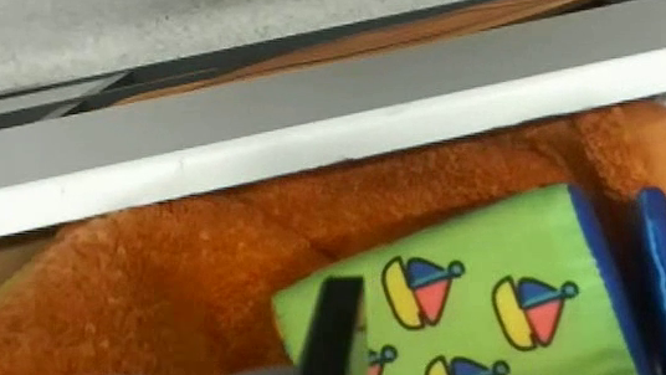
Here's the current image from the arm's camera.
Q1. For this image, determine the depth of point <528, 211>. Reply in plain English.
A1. Seen from the camera, point <528, 211> lies at a depth of 27.8 centimeters.

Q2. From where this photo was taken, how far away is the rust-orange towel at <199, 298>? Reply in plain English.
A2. Measured from the camera, the rust-orange towel at <199, 298> is 29.2 centimeters away.

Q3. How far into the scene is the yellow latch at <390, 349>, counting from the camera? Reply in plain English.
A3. I can't see the yellow latch here.

